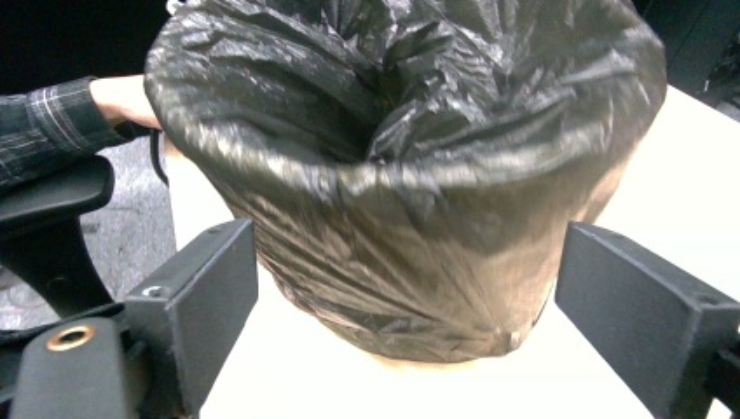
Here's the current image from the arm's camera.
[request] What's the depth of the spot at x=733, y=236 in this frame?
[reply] 314 millimeters
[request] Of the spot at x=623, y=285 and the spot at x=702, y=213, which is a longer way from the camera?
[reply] The spot at x=702, y=213
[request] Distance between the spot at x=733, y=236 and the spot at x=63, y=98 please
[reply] 621 millimeters
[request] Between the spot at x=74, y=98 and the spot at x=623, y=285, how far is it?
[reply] 468 millimeters
